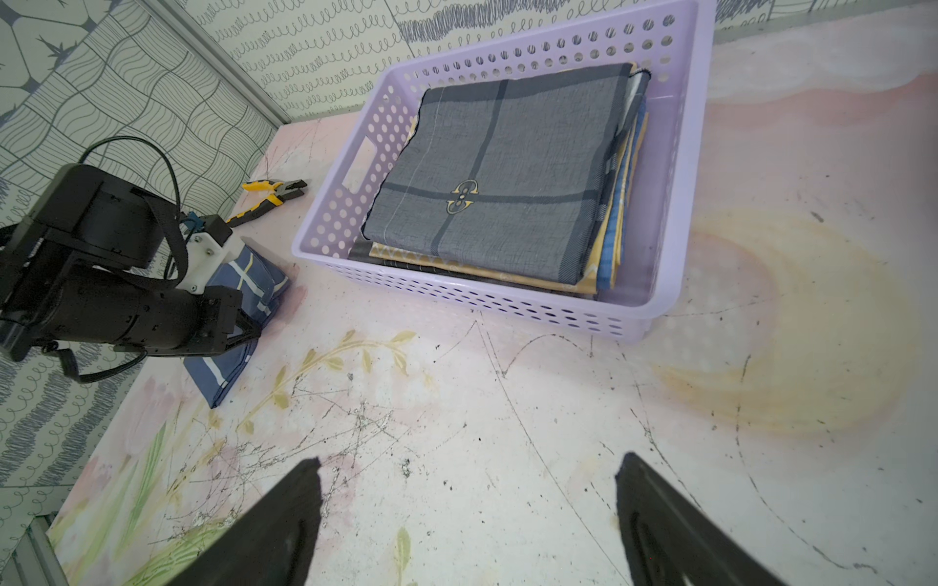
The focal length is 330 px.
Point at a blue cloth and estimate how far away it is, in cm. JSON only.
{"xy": [604, 273], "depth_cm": 23.5}
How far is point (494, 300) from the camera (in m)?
0.26
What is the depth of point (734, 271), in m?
0.24
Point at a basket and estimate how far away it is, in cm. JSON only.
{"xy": [659, 35], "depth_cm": 28.0}
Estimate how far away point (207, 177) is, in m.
0.62
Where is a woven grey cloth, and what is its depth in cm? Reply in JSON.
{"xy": [493, 190], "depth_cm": 29.6}
